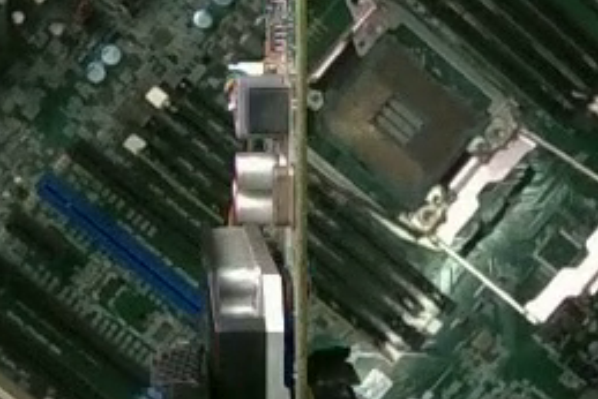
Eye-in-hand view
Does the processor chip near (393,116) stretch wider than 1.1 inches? Yes.
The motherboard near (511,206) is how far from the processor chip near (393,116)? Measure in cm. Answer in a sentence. The 3D distance between the processor chip near (393,116) and the motherboard near (511,206) comes to 6.5 centimetres.
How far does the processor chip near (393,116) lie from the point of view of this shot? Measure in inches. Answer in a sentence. Relative to the camera, the processor chip near (393,116) sits at a depth of 15.2 inches.
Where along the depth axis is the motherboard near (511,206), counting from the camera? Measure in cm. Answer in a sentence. The motherboard near (511,206) sits 39.0 centimetres from the camera.
